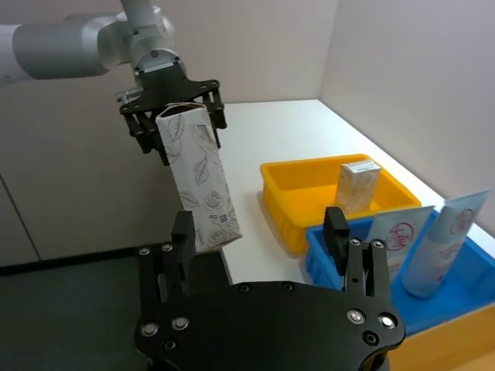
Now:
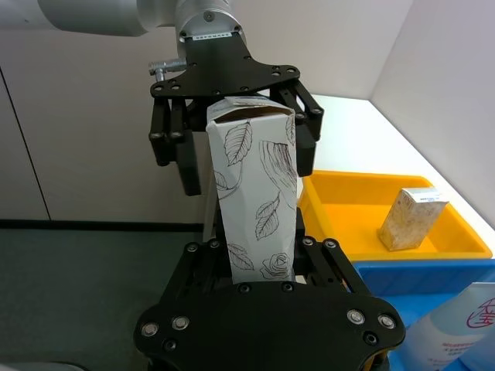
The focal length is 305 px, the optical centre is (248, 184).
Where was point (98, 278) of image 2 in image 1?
[96, 307]
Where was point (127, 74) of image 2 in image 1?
[95, 109]
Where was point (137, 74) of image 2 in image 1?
[104, 108]
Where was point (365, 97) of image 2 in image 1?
[314, 96]
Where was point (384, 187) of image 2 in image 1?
[332, 168]
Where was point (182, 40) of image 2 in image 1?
[137, 73]
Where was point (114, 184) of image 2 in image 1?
[98, 214]
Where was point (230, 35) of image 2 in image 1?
[172, 64]
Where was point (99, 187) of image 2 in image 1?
[83, 219]
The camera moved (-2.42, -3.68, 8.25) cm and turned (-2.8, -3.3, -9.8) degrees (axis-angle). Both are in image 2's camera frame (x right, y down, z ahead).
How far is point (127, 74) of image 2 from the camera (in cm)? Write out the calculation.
In image 1: (95, 109)
Lens distortion: small
Corrected for the turn = (95, 109) rotated by (2.8, 3.3, 9.8) degrees = (130, 72)
Parallax in x = 130 − 127 = 3 px, too small to triangulate
Depth ≈ 83.9 cm
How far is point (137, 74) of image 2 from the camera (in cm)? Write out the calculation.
In image 1: (104, 108)
Lens distortion: small
Corrected for the turn = (104, 108) rotated by (2.8, 3.3, 9.8) degrees = (139, 72)
Parallax in x = 139 − 137 = 2 px, too small to triangulate
Depth ≈ 84.3 cm
